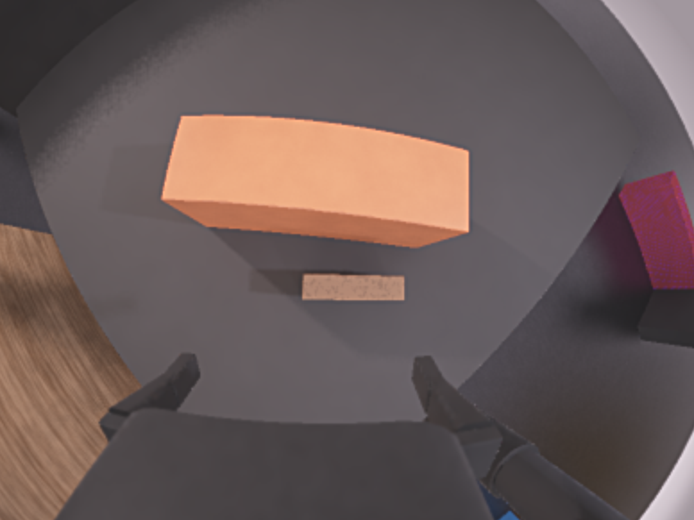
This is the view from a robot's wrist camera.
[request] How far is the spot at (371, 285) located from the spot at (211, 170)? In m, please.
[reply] ~0.15 m.
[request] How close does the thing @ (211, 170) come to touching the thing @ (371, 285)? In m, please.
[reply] ~0.03 m.
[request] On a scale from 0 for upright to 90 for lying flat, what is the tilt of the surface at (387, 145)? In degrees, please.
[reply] ~90 deg.
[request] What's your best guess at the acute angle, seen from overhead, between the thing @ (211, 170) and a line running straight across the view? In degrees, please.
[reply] ~5 deg.
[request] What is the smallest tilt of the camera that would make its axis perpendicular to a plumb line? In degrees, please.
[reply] ~81 deg.
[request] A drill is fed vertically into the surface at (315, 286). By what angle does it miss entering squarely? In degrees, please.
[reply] ~0 deg.
